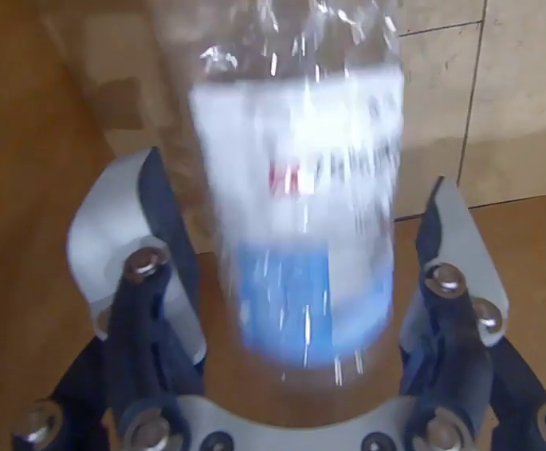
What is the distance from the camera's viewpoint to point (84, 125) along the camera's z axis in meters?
0.164

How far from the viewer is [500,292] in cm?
9.0

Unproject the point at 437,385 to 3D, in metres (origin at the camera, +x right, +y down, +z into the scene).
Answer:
(0.030, 0.029, 0.070)

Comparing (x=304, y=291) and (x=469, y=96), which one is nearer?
(x=304, y=291)

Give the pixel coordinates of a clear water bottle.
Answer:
(291, 74)

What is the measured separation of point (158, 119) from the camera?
173 mm

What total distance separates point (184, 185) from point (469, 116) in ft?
0.492

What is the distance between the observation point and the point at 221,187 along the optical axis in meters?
0.092

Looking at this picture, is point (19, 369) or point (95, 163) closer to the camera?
point (19, 369)

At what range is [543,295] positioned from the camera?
0.174 metres

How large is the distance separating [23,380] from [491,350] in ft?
0.422

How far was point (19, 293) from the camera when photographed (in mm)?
123

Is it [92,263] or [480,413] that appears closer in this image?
[480,413]

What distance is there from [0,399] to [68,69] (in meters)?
0.120

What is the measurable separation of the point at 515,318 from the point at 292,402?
10.9 cm

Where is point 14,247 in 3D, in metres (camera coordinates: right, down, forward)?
(-0.080, 0.007, 0.122)

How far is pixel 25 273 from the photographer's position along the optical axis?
126 millimetres

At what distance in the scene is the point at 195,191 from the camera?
0.204 m
